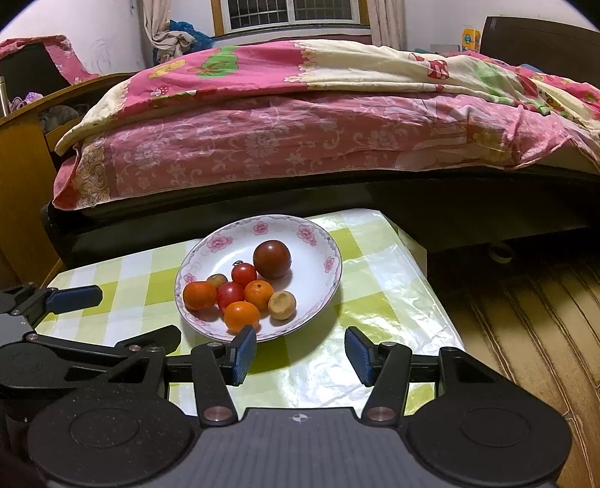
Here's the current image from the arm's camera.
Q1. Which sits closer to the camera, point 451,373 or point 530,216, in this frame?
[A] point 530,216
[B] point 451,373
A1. [B]

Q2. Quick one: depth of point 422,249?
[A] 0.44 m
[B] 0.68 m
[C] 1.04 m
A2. [A]

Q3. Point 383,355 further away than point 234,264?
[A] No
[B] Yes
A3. [A]

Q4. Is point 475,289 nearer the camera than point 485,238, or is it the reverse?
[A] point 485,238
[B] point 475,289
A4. [A]

